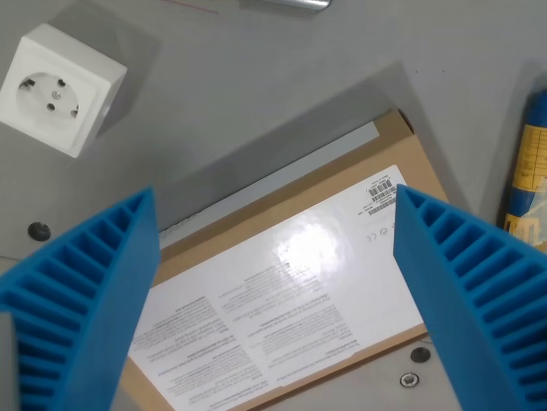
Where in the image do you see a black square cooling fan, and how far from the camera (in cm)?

not visible

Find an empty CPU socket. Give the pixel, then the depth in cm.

no empty CPU socket in view

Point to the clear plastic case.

clear plastic case not found

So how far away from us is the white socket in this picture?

40.8 centimeters

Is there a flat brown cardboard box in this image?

yep

